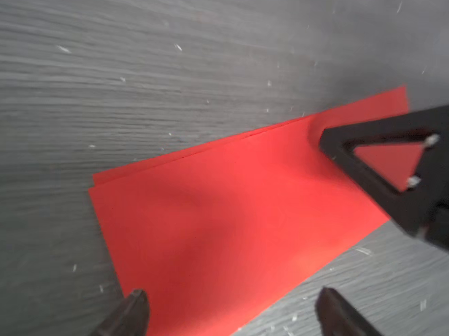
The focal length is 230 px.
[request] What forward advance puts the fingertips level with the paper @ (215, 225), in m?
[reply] 0.051 meters.
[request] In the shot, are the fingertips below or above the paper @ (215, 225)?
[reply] Below.
